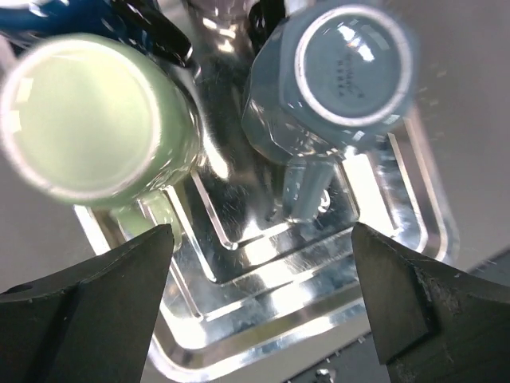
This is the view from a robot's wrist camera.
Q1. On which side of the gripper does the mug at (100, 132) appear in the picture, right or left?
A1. left

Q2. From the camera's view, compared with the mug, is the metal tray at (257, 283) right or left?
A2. right

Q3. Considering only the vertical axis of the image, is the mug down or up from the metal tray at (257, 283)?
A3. up

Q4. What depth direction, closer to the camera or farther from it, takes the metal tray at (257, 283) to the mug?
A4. closer

